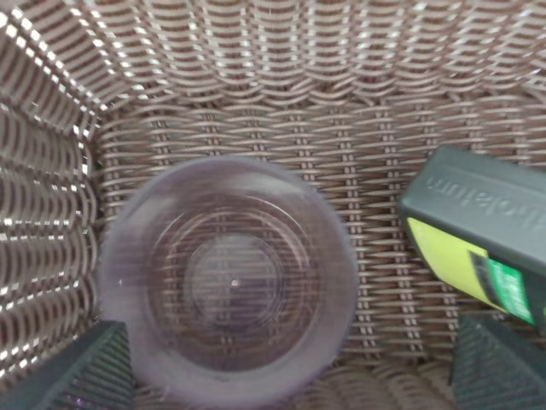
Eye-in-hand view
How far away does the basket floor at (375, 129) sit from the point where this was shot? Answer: 26.1 centimetres.
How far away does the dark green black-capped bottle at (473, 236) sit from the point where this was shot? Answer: 18.8 centimetres.
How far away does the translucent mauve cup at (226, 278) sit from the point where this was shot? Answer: 23.8 centimetres.
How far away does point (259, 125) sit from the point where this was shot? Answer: 25.9 centimetres.
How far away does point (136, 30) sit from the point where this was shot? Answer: 22.3 centimetres.
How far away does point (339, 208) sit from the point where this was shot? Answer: 25.6 centimetres.
